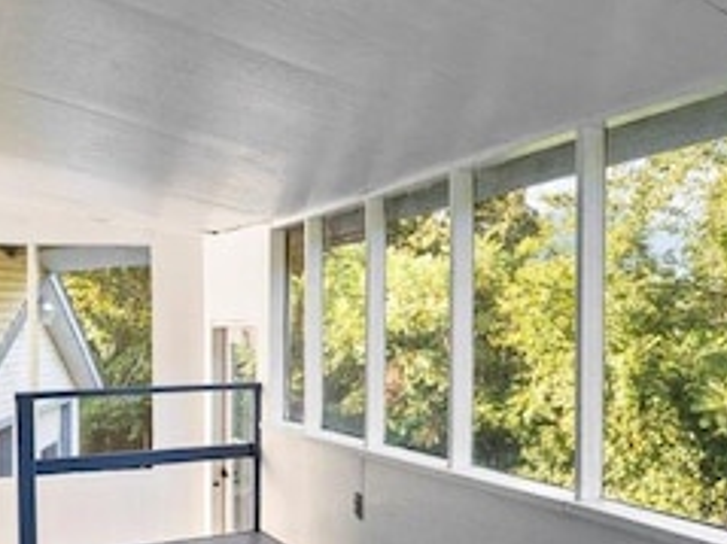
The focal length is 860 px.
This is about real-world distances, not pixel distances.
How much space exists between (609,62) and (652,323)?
0.93 metres

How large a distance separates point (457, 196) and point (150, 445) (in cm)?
435

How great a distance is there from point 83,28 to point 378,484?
2649 millimetres

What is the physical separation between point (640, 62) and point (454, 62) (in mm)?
541

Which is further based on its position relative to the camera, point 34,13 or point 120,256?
point 120,256

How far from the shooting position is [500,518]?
342 cm

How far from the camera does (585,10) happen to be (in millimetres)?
2102

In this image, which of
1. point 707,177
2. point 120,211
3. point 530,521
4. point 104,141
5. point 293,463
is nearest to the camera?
point 707,177

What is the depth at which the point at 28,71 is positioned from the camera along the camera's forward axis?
341 cm

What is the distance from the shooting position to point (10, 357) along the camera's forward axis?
7.30 m

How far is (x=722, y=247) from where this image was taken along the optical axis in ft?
8.47

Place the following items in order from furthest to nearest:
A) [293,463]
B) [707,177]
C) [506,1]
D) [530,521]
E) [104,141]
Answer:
[293,463], [104,141], [530,521], [707,177], [506,1]

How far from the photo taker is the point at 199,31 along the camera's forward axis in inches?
105

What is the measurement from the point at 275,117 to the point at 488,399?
1.50m

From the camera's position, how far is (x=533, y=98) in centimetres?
288

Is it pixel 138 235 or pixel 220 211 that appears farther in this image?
pixel 138 235

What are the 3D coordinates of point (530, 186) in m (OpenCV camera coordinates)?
(0.71, -0.35, 3.55)

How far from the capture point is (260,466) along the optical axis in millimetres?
6107

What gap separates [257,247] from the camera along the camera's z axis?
7.07 meters

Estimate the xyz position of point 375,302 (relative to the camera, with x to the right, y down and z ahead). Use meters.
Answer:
(0.09, 0.18, 4.83)

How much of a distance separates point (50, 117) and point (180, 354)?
11.9ft

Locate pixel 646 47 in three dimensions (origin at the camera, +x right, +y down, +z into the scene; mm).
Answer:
(769, -600, 2290)

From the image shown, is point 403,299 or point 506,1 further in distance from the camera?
point 403,299
